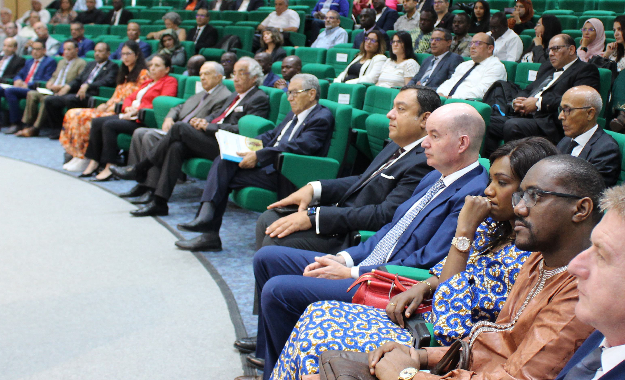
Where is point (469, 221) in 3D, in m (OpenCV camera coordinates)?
(0.45, 0.09, 1.93)

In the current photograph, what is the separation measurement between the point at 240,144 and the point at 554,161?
2.75m

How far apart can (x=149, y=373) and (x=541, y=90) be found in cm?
304

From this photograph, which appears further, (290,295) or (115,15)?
(115,15)

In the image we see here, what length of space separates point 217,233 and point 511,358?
282 centimetres

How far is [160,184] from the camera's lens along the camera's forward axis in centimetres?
475

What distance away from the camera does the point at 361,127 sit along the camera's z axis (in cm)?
446

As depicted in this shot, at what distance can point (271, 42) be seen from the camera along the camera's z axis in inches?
285

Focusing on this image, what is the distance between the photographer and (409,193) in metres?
2.75

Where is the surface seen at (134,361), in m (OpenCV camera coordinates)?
(-0.64, 0.62, 2.64)

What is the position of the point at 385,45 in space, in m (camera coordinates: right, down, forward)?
(0.68, -1.35, 6.39)

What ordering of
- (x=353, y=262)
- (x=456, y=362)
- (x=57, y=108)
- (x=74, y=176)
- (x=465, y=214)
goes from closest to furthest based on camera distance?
(x=456, y=362)
(x=465, y=214)
(x=353, y=262)
(x=74, y=176)
(x=57, y=108)

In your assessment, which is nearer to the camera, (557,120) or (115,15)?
(557,120)

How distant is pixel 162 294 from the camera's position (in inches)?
132

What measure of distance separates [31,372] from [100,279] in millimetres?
999

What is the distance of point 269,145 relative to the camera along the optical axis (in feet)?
14.3

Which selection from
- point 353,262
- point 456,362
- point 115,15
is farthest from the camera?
point 115,15

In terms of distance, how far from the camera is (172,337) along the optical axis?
2.86 m

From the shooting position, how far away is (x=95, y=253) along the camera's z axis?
397 centimetres

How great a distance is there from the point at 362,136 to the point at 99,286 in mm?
1758

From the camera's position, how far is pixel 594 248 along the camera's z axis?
1078mm

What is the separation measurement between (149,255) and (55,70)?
5.12m

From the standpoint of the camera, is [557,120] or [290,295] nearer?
[290,295]
